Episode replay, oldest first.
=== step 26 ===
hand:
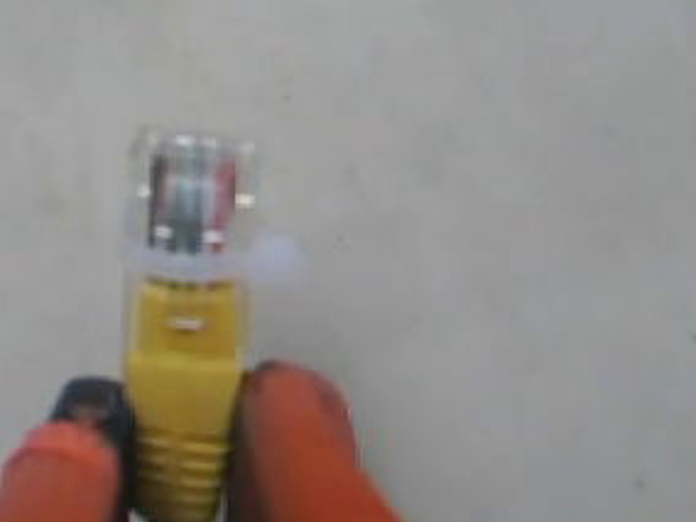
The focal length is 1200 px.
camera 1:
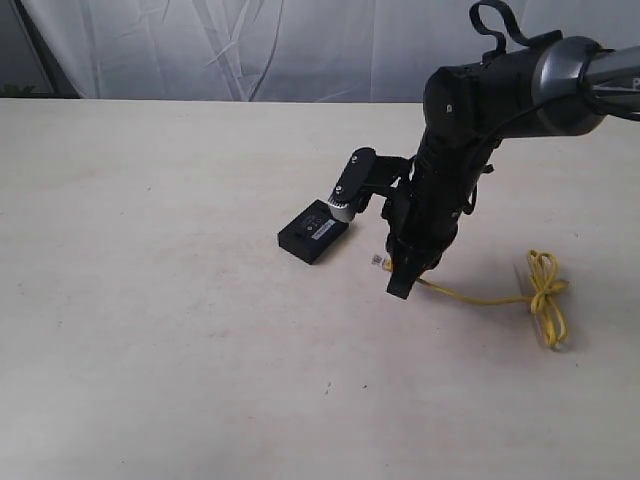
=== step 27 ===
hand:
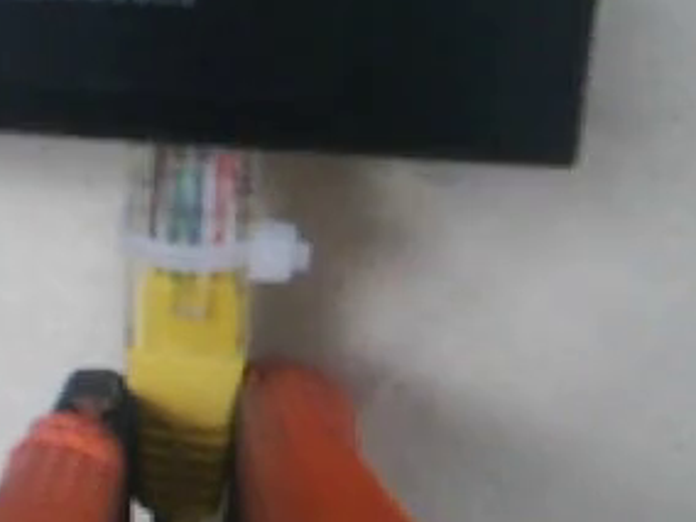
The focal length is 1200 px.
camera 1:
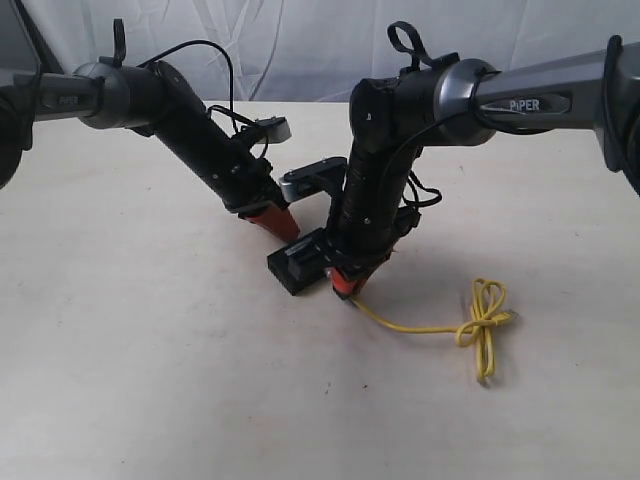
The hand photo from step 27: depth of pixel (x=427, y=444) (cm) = 13.8
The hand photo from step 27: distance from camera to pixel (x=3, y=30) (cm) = 9.4
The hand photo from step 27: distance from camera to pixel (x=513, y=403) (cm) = 13.5
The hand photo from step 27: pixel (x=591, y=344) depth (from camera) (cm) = 13.2
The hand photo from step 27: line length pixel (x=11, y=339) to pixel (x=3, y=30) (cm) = 5.0
